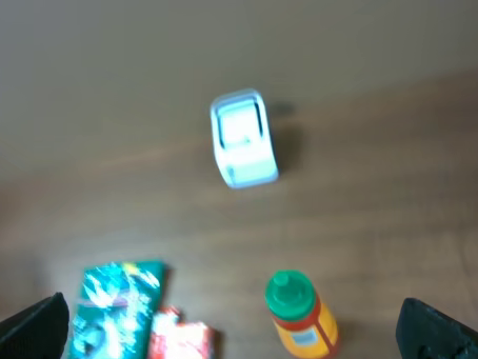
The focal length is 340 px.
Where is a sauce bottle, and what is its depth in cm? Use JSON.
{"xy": [304, 321], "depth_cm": 28.4}
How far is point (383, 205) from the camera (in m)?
0.462
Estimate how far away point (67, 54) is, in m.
0.563
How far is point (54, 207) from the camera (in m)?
0.697
